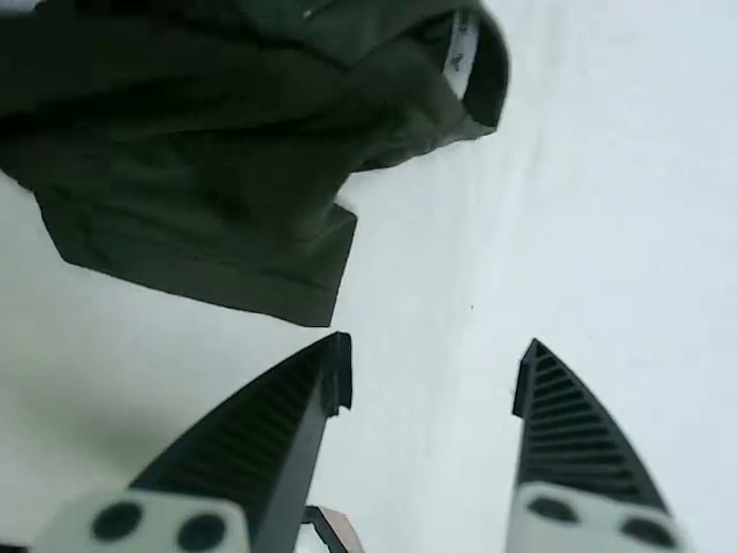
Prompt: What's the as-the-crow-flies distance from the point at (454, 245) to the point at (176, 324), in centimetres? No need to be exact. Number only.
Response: 12

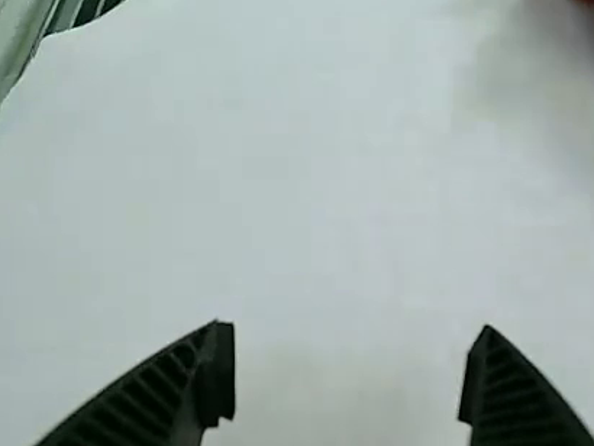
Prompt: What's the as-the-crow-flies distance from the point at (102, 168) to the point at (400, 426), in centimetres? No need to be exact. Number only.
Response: 27

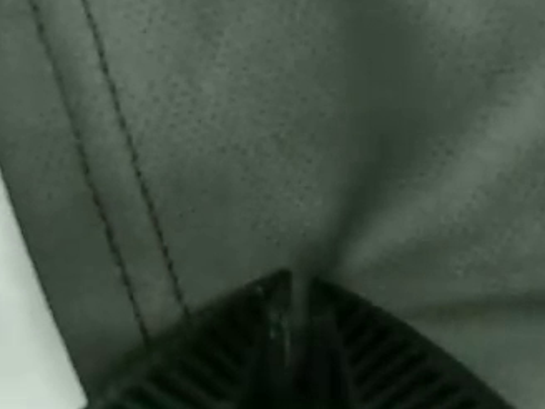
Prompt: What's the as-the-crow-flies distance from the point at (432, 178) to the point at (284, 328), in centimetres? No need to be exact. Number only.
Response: 3

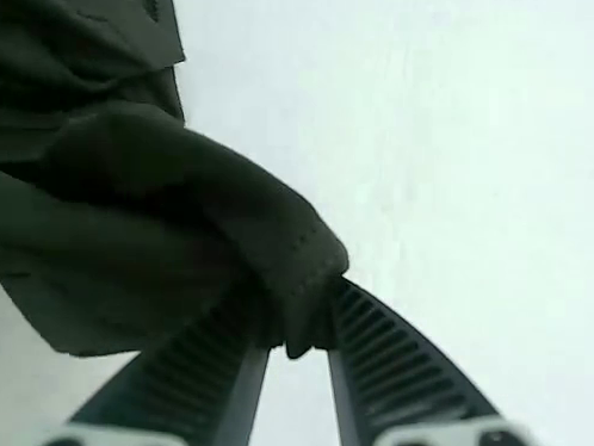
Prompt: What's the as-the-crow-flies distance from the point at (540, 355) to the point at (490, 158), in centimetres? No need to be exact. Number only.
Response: 10

